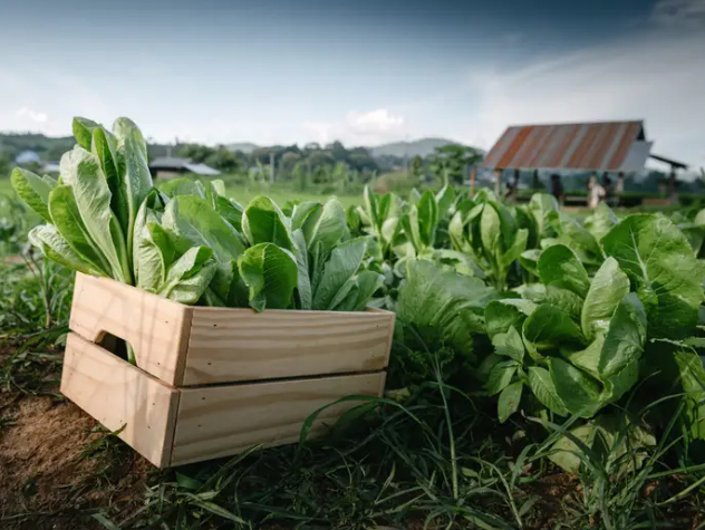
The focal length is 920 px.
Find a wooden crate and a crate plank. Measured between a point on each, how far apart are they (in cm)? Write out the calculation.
Wooden crate: pixel (215, 369), depth ≈ 103.9 cm
Crate plank: pixel (260, 414), depth ≈ 109.1 cm
Gap in the image plane ≈ 7.4 cm
Depth gap = 109.1 − 103.9 = 5.2 cm
Straight-line distance = √(gap in the image plane² + depth gap²) = √(7.4² + 5.2²) = 9.0 cm
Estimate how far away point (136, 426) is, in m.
1.06
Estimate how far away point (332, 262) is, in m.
1.16
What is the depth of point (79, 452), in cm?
108.4
